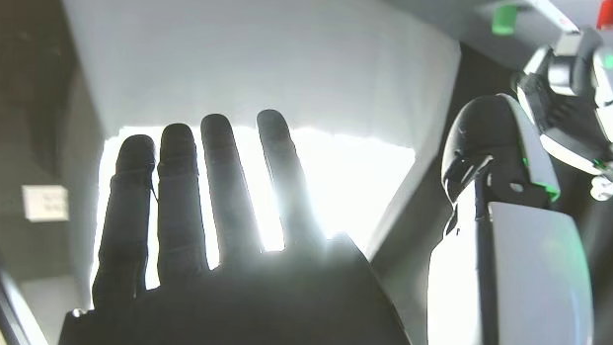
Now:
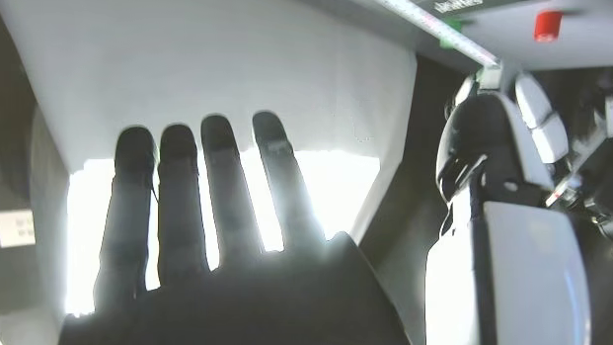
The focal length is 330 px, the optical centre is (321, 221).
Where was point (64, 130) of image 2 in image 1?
[102, 98]
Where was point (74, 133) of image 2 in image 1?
[111, 102]
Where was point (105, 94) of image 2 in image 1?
[144, 63]
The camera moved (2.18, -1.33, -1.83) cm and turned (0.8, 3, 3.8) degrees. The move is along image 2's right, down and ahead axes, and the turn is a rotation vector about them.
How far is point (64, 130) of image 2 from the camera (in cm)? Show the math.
Match in image 1: (102, 98)
Lens distortion: too large to triangulate
Depth ~ 40.0 cm
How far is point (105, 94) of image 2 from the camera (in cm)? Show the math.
Match in image 1: (144, 63)
Lens distortion: small
Without the rotation = (144, 63) rotated by (-0.8, -3, -3.8) degrees = (112, 77)
Disparity in y = 77 - 94 = -17 px
Pixels from centre = 77 - 221 = -144 px
Depth = (focal length * move down - pixels from centre * move ahead) / disparity = (330 * (-1.33) - (-144) * (-1.83)) / (-17) = (-438.9 - 263.52) / (-17) = -702.42 / (-17) = 41.3 cm
